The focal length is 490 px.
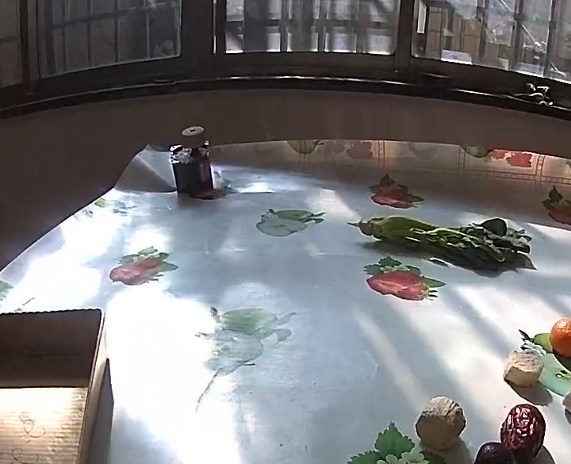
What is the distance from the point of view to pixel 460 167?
70.0 cm

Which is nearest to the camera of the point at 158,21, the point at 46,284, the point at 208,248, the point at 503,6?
the point at 46,284

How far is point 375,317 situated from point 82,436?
9.83 inches

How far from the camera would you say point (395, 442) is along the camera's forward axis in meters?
0.267

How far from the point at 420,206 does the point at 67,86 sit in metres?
1.383

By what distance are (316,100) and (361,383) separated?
1.113 metres

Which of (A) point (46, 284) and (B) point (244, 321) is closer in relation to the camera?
(B) point (244, 321)

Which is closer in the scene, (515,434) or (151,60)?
(515,434)

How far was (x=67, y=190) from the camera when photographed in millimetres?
1522

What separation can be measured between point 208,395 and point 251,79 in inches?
45.83

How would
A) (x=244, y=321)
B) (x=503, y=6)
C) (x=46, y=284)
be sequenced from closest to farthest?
(x=244, y=321) → (x=46, y=284) → (x=503, y=6)

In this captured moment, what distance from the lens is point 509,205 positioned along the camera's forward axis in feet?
2.197

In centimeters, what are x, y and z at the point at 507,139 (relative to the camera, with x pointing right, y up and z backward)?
(61.4, 28.9, -127.5)

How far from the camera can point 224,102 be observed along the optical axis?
4.471 feet

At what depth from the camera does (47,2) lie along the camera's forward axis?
58.07 inches

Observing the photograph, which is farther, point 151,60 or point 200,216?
point 151,60

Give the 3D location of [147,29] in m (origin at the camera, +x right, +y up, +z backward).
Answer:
(-0.474, 0.699, -1.512)

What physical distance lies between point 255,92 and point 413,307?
1057 mm

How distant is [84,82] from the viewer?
152.9 cm

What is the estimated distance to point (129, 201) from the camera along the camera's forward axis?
68.8 centimetres

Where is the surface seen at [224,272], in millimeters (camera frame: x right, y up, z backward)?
(-61, -39, -482)

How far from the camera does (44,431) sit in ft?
0.903

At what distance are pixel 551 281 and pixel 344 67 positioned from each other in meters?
1.096
